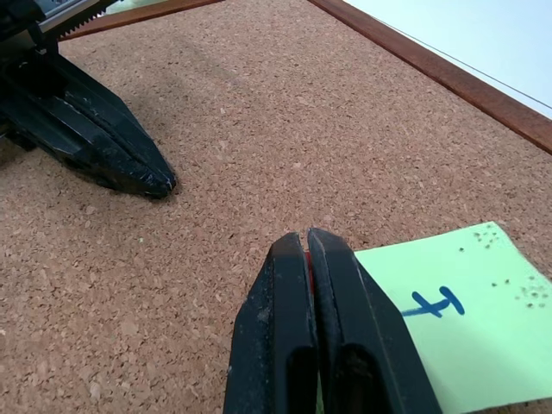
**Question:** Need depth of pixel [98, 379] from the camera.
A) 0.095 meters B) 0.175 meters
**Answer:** A)

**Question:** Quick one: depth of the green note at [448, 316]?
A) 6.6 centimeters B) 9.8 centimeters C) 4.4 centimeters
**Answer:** B)

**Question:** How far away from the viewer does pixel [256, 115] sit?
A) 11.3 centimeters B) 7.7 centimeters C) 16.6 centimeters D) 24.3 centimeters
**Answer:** C)

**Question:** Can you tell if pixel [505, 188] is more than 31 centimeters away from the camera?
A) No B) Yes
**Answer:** A)

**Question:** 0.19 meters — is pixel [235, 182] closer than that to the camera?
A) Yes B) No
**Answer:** A)

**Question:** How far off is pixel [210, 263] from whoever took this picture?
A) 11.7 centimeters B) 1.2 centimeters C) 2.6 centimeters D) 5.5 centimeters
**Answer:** A)

